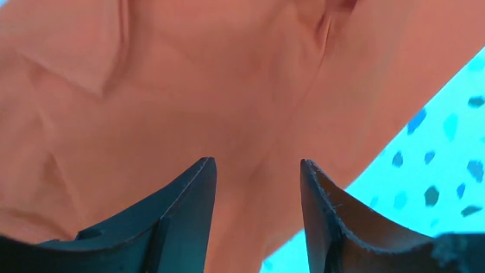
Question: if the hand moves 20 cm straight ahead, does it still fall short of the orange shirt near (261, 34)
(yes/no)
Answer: No

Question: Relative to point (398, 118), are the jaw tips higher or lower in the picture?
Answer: Lower

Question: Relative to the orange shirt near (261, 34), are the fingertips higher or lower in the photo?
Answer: Lower

